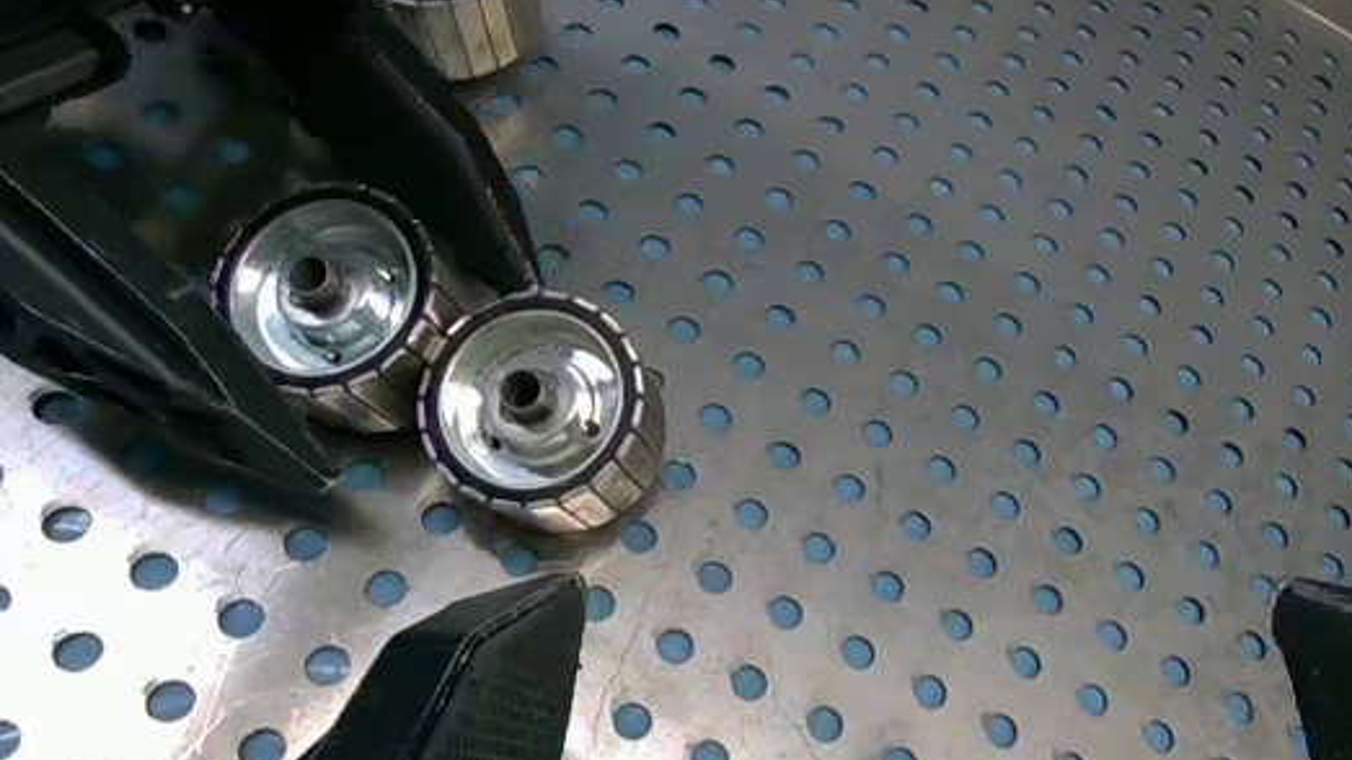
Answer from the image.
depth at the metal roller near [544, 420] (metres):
0.176
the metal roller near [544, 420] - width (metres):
0.043
